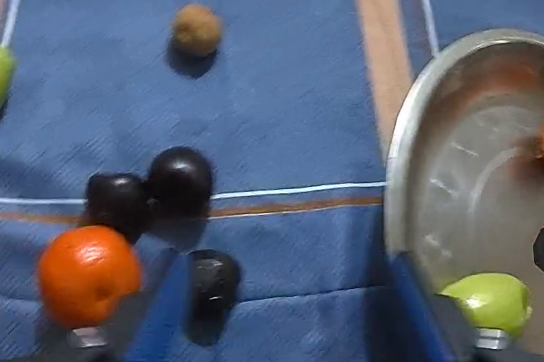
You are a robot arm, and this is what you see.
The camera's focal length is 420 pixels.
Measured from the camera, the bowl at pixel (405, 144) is 0.16m away.
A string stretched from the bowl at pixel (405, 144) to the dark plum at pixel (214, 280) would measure 0.09m.
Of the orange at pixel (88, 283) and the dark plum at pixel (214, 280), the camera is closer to the orange.
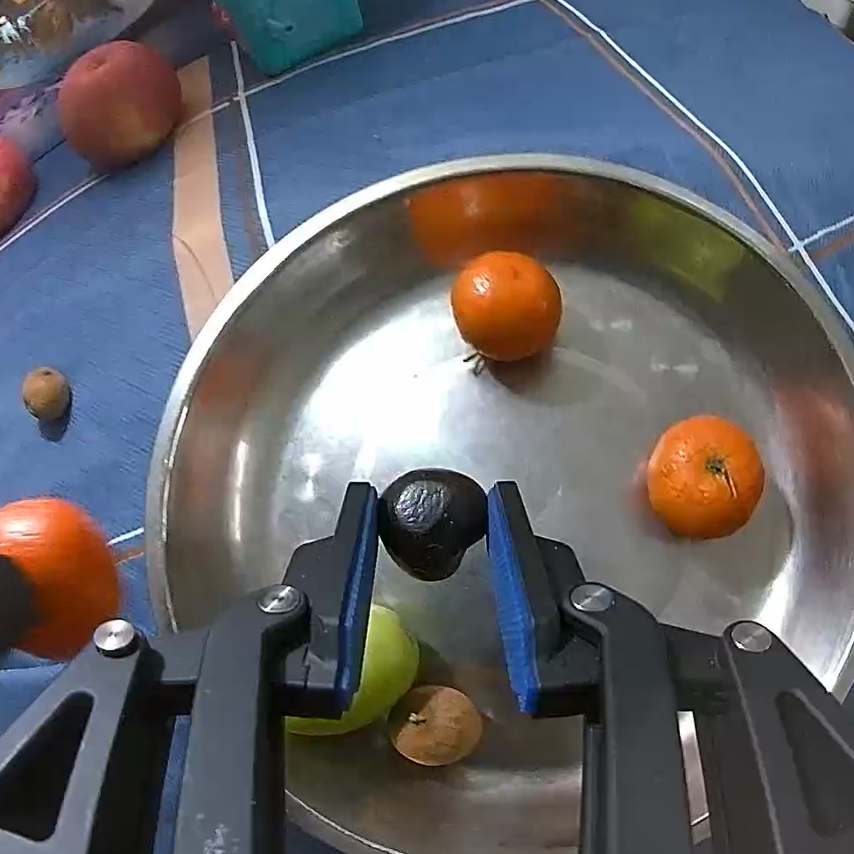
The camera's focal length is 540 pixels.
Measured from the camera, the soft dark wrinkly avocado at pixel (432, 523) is 0.12m away.
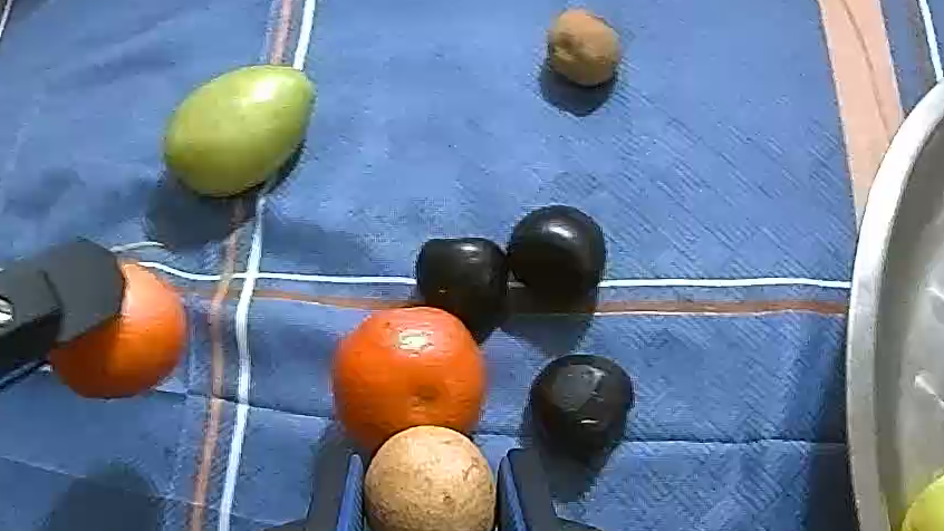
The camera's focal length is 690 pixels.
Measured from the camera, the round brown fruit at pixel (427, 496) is 0.11m away.
